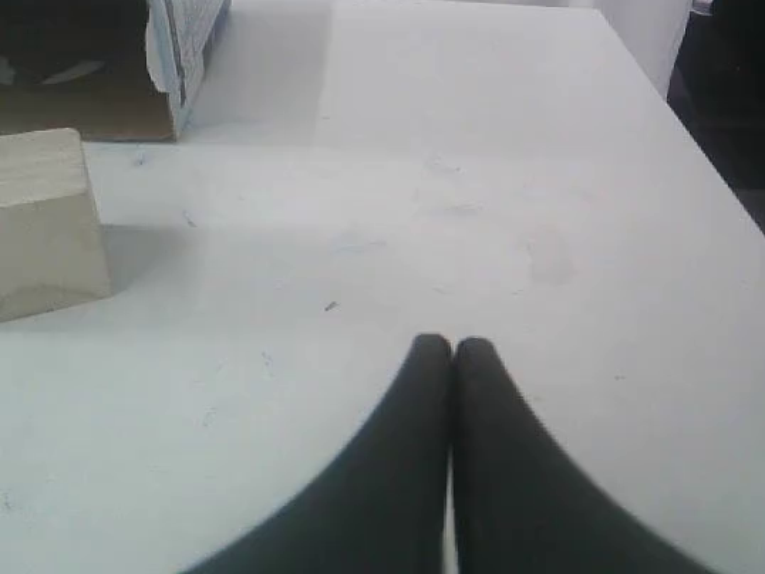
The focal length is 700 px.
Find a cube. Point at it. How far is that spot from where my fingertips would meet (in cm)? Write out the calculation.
Where the fingertips would meet: pixel (450, 389), depth ≈ 12.0 cm
Cube: pixel (46, 226), depth ≈ 30.7 cm
Ahead = object depth − fingertip depth = 30.7 − 12.0 = 18.7 cm
Right of the fingertips ≈ -17.6 cm
Down from the fingertips ≈ -2.2 cm
Straight-line distance = √(ahead² + right² + down²) = √(18.7² + (-17.6)² + (-2.2)²) = 25.8 cm
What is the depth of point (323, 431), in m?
0.291
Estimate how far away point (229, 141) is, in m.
0.460
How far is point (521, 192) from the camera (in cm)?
44.5
